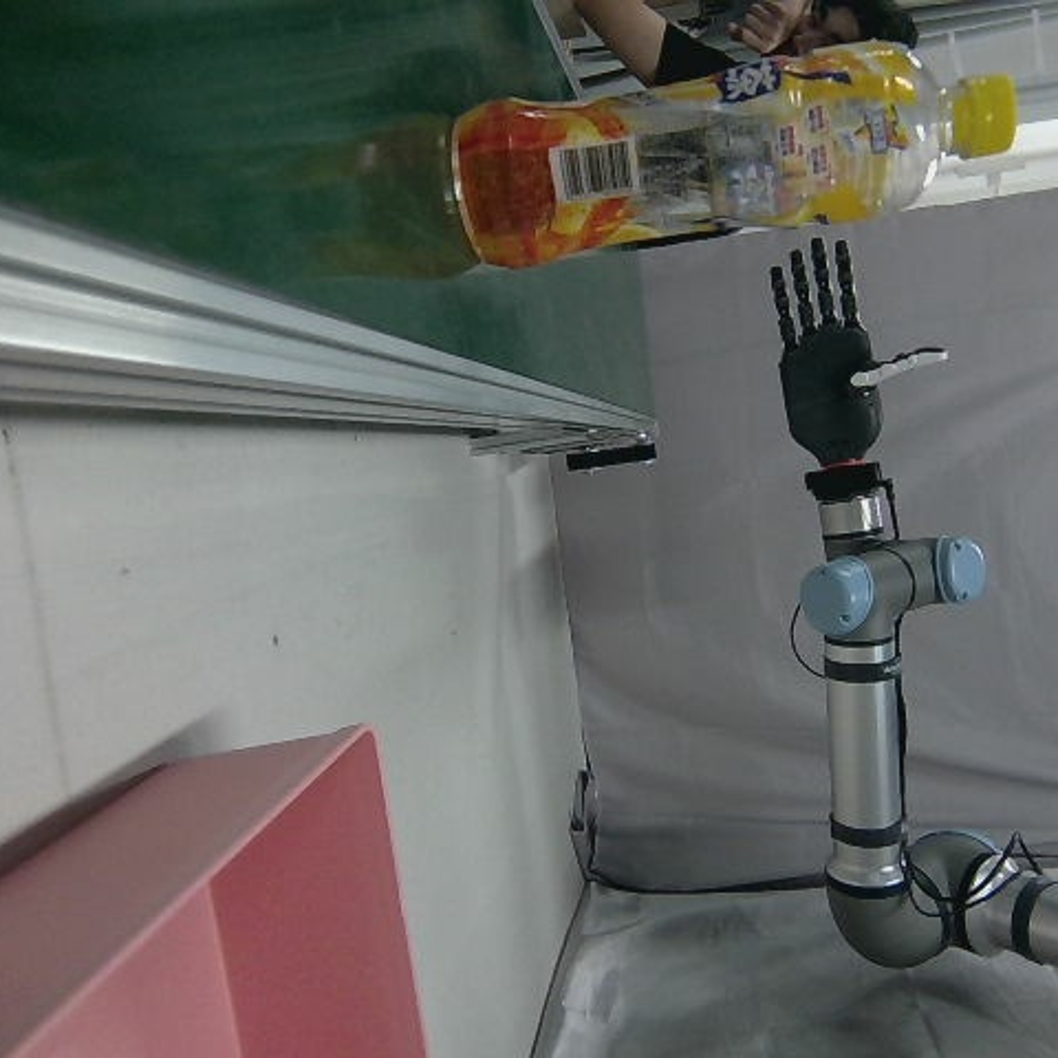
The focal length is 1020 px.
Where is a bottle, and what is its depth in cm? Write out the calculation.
Pixel: (708, 166)
Endpoints: (723, 74), (746, 226)
Size in pixels = √((746 − 723)² + (226 − 74)²) = 154 px
Physical size ≈ 6.2 cm
Depth = focal length × physical size / size in pixels = 1020 × 6.2 / 154 = 41.1 cm
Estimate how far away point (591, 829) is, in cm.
156.4
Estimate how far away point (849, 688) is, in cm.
108.0
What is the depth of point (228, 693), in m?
0.58
